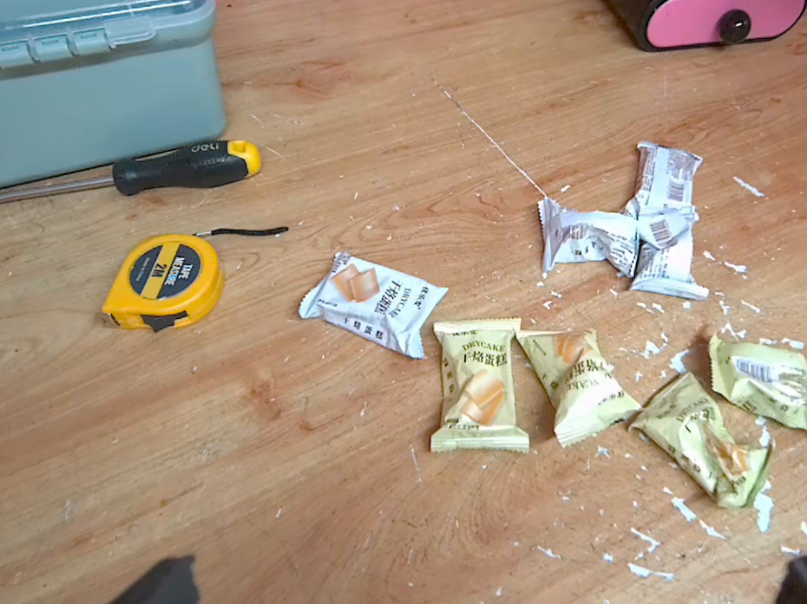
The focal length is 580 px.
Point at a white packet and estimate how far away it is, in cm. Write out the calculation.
Pixel: (376, 301)
Opposite edges: (320, 283), (426, 322)
Size in pixels = √((426 − 320)² + (322 − 283)²) = 113 px
Physical size ≈ 7.4 cm
Distance = focal length × physical size / size in pixels = 580 × 7.4 / 113 = 38.0 cm
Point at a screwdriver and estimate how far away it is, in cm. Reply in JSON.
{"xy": [213, 164], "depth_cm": 41.9}
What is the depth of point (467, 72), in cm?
54.3
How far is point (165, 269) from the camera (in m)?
0.36
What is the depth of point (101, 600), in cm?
27.1
